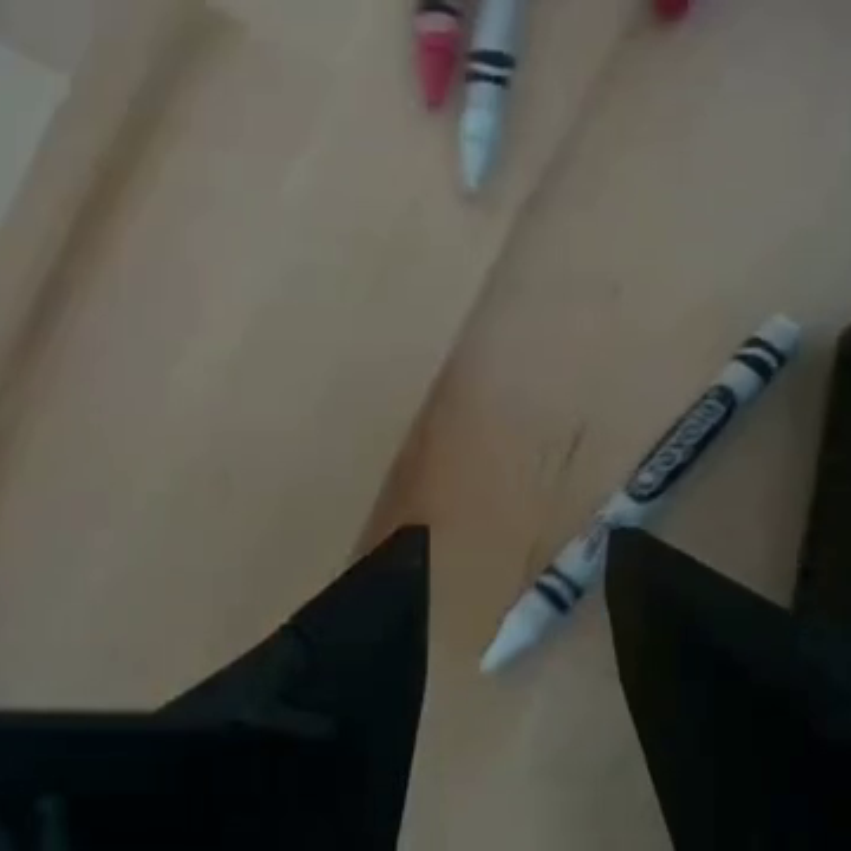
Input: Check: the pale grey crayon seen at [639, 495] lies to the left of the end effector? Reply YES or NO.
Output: NO.
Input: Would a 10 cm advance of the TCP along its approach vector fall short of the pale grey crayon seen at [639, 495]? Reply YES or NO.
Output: NO.
